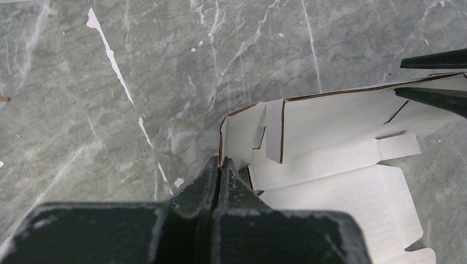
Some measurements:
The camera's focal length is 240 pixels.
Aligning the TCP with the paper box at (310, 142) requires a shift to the right.
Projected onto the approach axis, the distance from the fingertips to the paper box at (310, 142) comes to 0.04 m.
